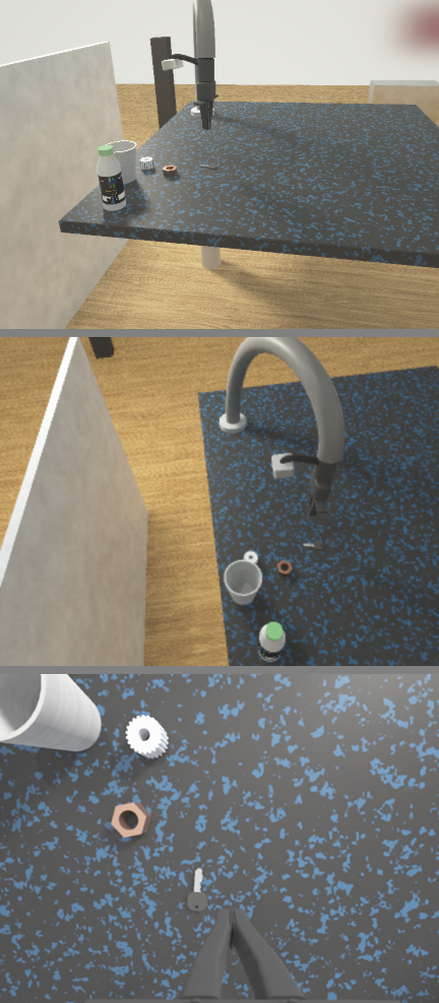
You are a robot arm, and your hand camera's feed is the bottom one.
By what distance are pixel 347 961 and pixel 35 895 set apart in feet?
1.208

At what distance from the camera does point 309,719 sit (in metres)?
0.227

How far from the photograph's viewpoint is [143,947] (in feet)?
0.889

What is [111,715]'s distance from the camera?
23.3 centimetres

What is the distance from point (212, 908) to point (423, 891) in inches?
8.97

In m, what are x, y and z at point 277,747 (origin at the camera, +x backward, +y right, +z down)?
(-0.232, 0.058, -0.092)

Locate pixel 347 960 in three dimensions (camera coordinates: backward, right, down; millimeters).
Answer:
(-265, 146, 139)

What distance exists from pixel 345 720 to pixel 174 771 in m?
0.176

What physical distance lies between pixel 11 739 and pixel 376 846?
0.329 m

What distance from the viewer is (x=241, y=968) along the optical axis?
0.889ft

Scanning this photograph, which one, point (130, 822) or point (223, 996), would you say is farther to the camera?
point (223, 996)

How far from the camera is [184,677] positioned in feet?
0.738

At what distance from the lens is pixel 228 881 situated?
255mm

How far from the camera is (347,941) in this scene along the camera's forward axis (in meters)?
0.261

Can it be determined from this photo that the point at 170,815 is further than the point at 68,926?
No

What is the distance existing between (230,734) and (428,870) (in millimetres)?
252

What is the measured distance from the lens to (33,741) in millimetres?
172

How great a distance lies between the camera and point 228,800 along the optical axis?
0.242m

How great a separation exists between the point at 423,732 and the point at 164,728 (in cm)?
25.5

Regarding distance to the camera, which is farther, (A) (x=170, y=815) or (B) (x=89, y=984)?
(B) (x=89, y=984)

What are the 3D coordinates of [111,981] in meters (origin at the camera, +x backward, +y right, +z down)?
(-0.280, -0.131, 0.175)
